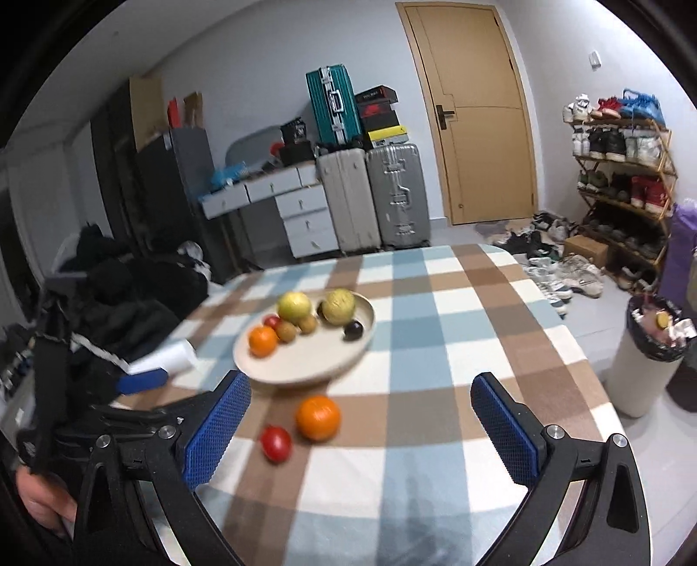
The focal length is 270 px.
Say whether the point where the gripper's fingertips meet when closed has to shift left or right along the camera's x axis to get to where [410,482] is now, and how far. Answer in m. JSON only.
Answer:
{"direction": "right", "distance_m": 0.037}

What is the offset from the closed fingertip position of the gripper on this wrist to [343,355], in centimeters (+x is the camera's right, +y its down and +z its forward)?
(-2.3, 2.8, 18.7)

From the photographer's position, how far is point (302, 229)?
1.804 metres

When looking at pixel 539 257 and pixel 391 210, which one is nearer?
pixel 539 257

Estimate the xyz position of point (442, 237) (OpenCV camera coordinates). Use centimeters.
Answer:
(63.8, -50.7, 200.1)

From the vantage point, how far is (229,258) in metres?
2.135

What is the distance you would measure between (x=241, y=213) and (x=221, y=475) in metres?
2.368

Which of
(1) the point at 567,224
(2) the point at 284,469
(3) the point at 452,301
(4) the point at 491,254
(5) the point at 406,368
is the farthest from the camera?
(1) the point at 567,224

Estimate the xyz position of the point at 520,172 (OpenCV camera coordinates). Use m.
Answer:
(1.431, -1.157, 1.885)

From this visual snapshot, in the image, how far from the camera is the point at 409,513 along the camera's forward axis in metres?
0.145

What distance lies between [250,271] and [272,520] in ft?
7.444

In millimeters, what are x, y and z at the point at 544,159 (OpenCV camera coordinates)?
(1637, -1267, 1717)

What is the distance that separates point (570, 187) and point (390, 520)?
7.779 feet

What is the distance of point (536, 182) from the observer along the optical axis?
1.883 meters

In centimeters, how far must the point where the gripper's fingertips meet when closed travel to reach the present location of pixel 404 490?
11.6

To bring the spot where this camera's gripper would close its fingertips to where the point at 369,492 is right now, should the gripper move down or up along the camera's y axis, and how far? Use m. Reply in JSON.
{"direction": "down", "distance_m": 0.110}

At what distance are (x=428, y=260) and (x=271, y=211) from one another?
2002mm

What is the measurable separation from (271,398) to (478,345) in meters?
0.245

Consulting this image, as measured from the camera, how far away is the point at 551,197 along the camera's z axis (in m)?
1.811

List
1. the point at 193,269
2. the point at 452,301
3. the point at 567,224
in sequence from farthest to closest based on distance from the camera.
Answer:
the point at 567,224 > the point at 193,269 > the point at 452,301

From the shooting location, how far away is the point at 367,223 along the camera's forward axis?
5.728ft

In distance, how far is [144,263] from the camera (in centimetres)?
67.5

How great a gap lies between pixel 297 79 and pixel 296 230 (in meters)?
1.363

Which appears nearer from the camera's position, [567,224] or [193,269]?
[193,269]

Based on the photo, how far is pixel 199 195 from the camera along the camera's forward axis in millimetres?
1762

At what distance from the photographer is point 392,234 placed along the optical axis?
1.754 m

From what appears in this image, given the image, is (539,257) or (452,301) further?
(539,257)
